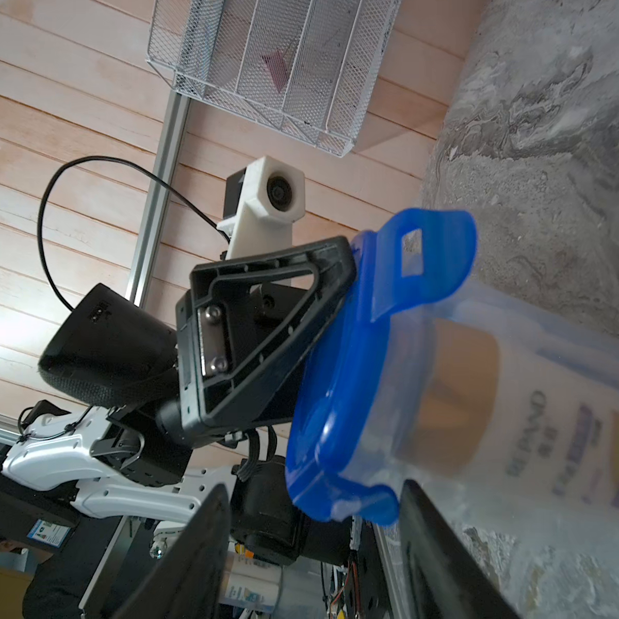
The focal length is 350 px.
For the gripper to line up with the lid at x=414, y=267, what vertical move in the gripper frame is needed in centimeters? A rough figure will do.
6 up
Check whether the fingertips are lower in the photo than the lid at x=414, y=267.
yes
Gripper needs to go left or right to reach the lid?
right
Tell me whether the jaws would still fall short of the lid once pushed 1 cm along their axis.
yes
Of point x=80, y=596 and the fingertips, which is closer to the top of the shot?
the fingertips
